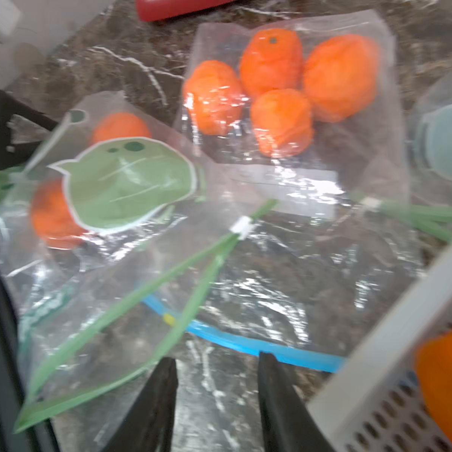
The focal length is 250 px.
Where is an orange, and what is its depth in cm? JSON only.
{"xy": [342, 63], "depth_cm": 23.3}
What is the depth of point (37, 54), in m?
0.526
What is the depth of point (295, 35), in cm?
26.3
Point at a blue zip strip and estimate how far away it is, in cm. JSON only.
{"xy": [312, 360], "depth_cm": 20.7}
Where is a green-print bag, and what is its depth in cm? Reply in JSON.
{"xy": [121, 217], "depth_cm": 21.5}
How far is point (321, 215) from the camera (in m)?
0.250
